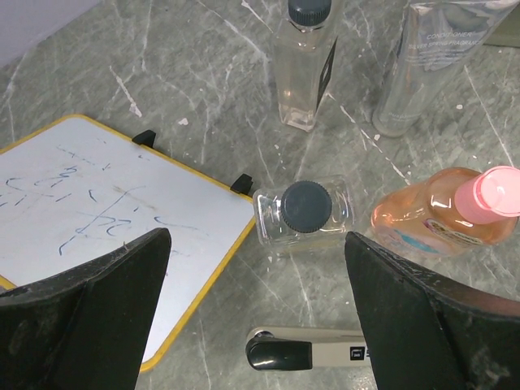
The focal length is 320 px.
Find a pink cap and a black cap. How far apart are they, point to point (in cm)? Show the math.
Pink cap: pixel (492, 193), depth ≈ 18.2 cm
Black cap: pixel (301, 211), depth ≈ 21.5 cm
Offset in the image plane ≈ 10.7 cm
Depth offset = 21.5 - 18.2 = 3.3 cm
Straight-line distance = √(offset in the image plane² + depth offset²) = √(10.7² + 3.3²) = 11.2 cm
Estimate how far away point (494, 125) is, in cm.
39.3
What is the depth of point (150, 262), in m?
0.13
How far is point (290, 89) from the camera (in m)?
0.33
